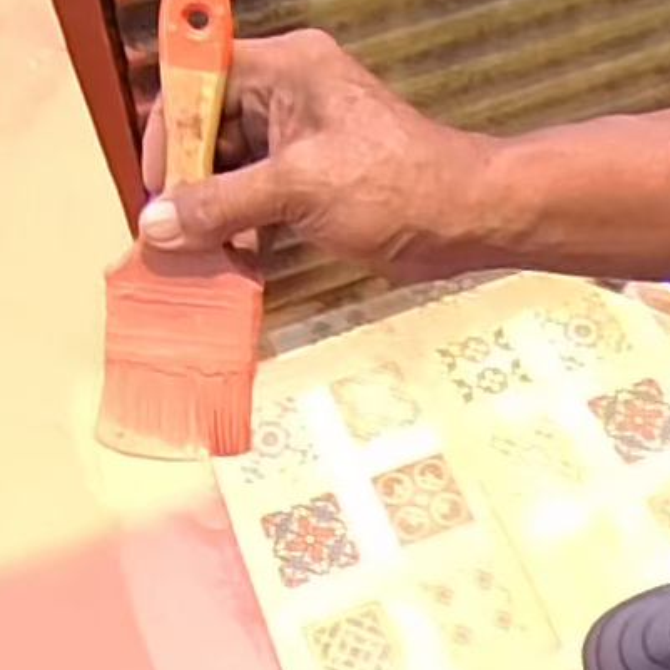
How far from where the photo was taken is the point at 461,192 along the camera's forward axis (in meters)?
0.390

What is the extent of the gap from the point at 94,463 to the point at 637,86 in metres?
1.093

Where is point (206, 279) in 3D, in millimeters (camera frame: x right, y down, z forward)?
(-52, -22, 423)

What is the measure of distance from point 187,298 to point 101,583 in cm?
11.8

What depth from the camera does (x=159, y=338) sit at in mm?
432

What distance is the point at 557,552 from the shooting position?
1422 millimetres

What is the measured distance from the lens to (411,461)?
1499 mm

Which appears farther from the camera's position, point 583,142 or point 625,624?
point 625,624

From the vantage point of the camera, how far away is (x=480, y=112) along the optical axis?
127.2 centimetres

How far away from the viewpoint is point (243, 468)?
1.478 m

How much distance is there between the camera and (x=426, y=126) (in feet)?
1.289

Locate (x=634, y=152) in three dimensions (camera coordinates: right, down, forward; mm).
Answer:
(108, -66, 393)

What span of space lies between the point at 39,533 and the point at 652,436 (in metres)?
1.217

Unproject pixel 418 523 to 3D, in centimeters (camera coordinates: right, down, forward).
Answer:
(11.3, 25.6, 144.6)

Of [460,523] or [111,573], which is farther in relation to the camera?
[460,523]

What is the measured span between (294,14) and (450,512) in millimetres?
720

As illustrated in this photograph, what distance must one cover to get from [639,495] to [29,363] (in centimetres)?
115.7

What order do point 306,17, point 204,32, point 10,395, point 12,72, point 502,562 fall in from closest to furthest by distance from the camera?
1. point 204,32
2. point 10,395
3. point 12,72
4. point 306,17
5. point 502,562

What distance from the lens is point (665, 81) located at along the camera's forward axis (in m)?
1.363

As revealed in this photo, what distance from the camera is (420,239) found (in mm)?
397

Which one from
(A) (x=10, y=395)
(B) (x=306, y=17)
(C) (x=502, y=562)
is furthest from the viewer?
(C) (x=502, y=562)

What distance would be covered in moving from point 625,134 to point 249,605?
0.738ft
